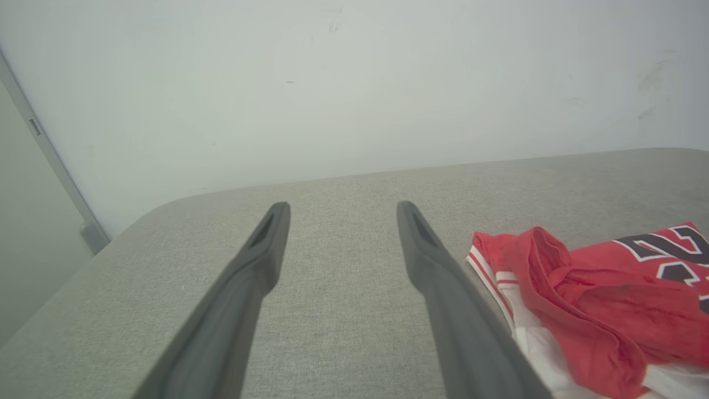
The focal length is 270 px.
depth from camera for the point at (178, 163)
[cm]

65.8 centimeters.

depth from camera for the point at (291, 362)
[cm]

20.5 centimeters.

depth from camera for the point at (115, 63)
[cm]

54.6 centimeters.

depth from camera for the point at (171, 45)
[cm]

53.5 centimeters.

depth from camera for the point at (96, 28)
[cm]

51.2 centimeters.

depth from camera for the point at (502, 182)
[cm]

41.0 centimeters.

